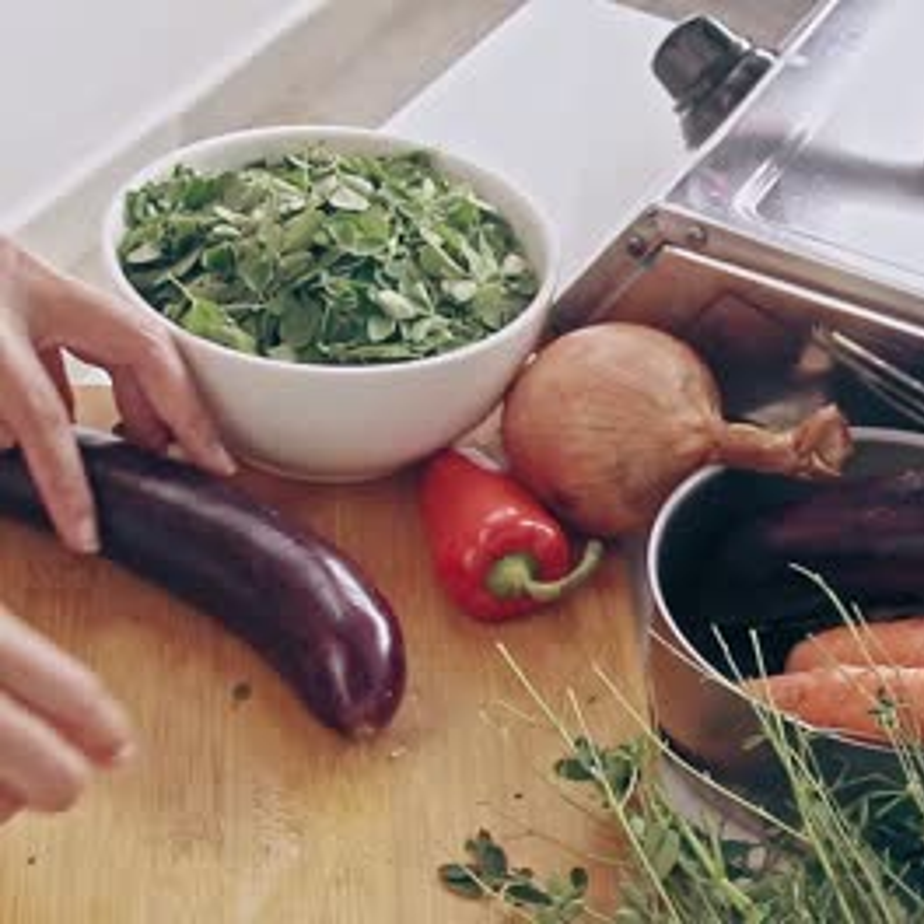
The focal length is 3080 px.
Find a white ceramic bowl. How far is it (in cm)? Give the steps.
Position in the image: (351, 397)
Opposite edges: (106, 267), (509, 383)
Apparent size = sqrt((509 - 106)**2 + (383 - 267)**2) = 419 px
Actual size ~ 14.6 cm
Distance from the camera = focal length * actual size / apparent size = 3080 * 14.6 / 419 = 107.3 cm
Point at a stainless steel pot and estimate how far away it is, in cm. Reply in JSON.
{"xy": [733, 715], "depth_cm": 97.8}
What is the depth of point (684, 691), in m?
0.99
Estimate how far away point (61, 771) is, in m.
0.91
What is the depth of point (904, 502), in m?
1.01
